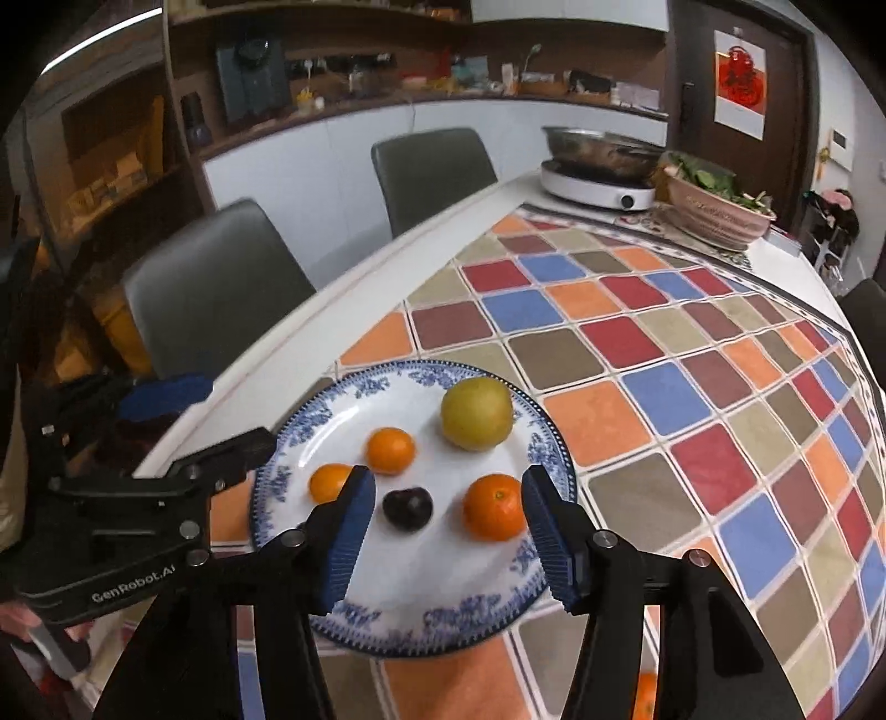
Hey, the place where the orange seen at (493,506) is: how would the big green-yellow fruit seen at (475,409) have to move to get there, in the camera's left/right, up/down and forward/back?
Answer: 8 mm to the right, 50 mm down and 31 mm back
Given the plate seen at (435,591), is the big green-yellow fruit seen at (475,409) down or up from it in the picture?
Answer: up
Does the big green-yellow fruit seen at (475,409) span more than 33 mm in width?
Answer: yes
